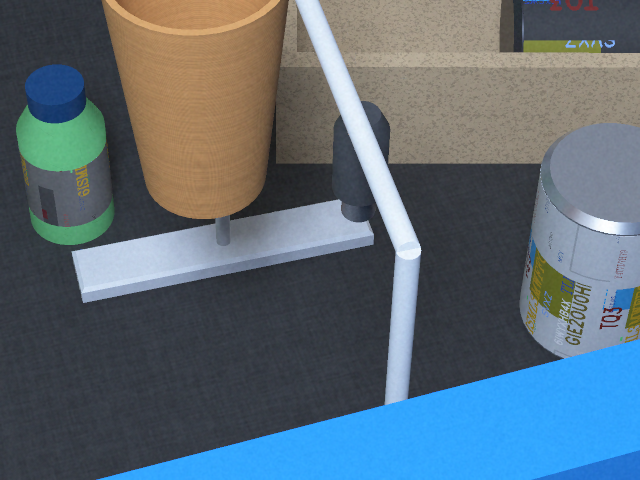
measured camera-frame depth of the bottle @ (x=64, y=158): 89.2 centimetres
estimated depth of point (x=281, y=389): 88.1 centimetres
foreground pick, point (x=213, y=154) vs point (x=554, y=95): point (x=213, y=154)
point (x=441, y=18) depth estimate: 106.3 centimetres
